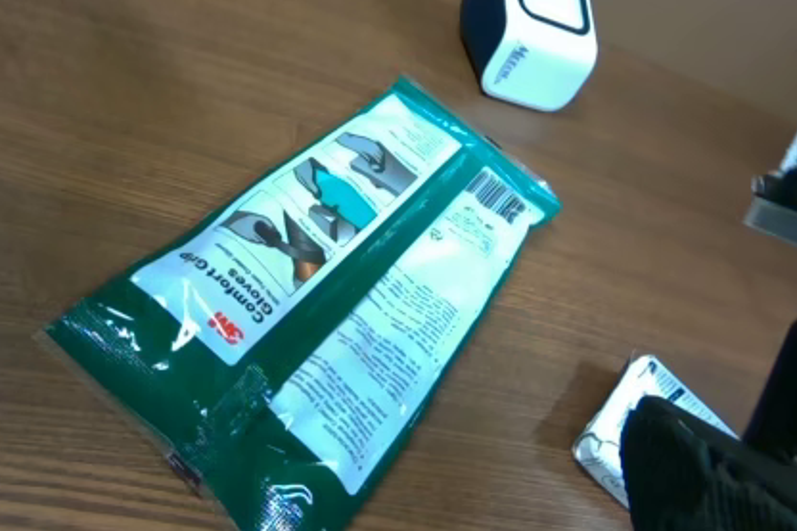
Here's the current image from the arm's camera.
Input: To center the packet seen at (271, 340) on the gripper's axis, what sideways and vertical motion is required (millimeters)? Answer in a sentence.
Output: The in-plane displacement from the gripper axis to the packet seen at (271, 340) amounts to 15 mm left and 94 mm down.
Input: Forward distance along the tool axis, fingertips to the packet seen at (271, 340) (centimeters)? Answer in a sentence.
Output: The along-axis distance from the fingertips to the packet seen at (271, 340) works out to 15 cm.
